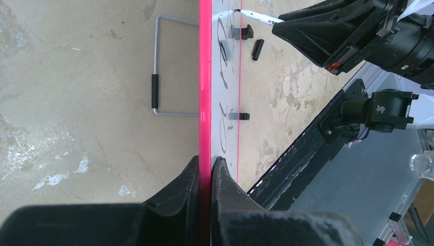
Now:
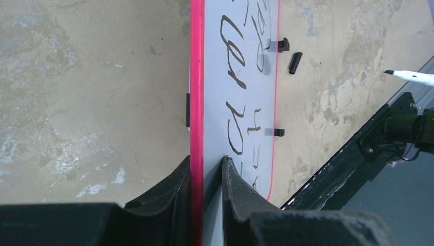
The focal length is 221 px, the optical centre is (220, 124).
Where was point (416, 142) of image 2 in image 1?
[366, 122]
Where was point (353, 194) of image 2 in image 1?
[316, 174]
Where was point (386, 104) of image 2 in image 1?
[342, 89]
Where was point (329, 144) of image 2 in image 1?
[293, 128]
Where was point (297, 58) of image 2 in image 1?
[259, 45]
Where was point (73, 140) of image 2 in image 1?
[28, 128]
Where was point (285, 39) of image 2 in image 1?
[248, 26]
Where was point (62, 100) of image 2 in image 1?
[12, 84]
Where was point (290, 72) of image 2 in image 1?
[253, 58]
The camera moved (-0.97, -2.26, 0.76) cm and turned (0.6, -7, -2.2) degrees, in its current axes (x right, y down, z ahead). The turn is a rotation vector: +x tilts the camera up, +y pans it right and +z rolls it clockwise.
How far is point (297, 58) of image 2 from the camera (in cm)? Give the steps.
Match in image 1: (259, 45)
Lens distortion: small
Corrected for the turn = (259, 45) rotated by (-0.6, 7, 2.2) degrees = (290, 47)
Shift in y = 47 - 58 = -11 px
Pixels from centre = 47 - 124 = -77 px
Depth = (focal length * move down - pixels from centre * move ahead) / shift = (221 * (-2.26) - (-77) * 0.76) / (-11) = (-499.46 - (-58.52)) / (-11) = -440.94 / (-11) = 40.1 cm
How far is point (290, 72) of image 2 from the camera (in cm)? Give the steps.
Match in image 1: (253, 58)
Lens distortion: small
Corrected for the turn = (253, 58) rotated by (-0.6, 7, 2.2) degrees = (284, 61)
Shift in y = 61 - 72 = -11 px
Pixels from centre = 61 - 124 = -63 px
Depth = (focal length * move down - pixels from centre * move ahead) / shift = (221 * (-2.26) - (-63) * 0.76) / (-11) = (-499.46 - (-47.88)) / (-11) = -451.58 / (-11) = 41.1 cm
